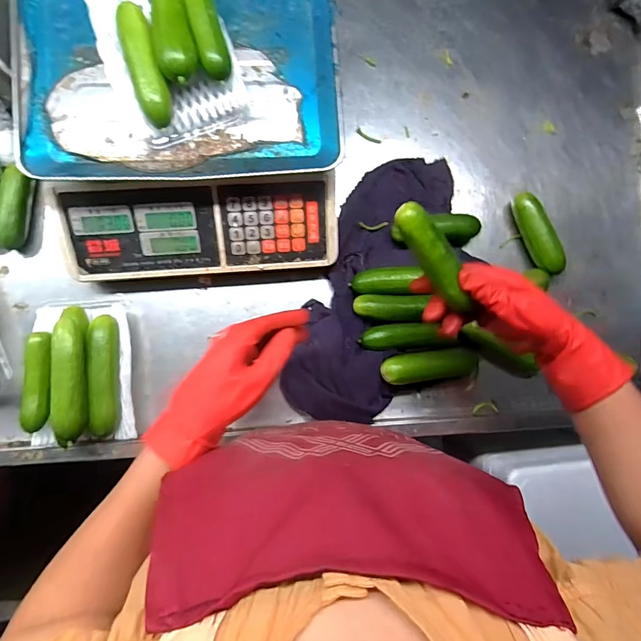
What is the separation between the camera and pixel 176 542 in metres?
0.247

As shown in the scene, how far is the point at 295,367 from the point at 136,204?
263 millimetres

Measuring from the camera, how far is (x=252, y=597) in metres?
0.216

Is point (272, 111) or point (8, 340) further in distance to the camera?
point (8, 340)

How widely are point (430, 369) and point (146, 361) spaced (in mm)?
368

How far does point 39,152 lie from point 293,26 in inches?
11.93

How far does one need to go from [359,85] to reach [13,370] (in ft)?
1.885

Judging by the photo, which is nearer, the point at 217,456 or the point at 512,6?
the point at 217,456

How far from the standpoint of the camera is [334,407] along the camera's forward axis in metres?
0.476

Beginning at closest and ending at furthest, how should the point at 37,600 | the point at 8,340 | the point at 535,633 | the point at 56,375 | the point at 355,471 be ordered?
the point at 535,633 → the point at 355,471 → the point at 37,600 → the point at 56,375 → the point at 8,340

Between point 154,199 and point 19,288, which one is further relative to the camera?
point 19,288

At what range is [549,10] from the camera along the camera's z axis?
584mm

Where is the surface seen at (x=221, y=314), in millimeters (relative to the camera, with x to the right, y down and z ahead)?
(-129, -8, 524)

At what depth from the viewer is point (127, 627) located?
8.70 inches

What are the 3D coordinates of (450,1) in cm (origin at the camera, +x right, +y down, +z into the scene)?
(18.5, -45.5, 56.7)

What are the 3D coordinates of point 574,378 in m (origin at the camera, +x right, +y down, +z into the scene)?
(0.234, 0.053, 0.375)

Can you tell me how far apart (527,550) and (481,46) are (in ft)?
2.066

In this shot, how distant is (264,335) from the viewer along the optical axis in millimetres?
373

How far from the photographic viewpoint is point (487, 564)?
22.6cm

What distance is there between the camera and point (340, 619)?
200 mm

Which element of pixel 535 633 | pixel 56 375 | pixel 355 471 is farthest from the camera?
pixel 56 375

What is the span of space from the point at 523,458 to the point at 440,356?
19.4 cm

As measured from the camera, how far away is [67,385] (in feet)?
1.400
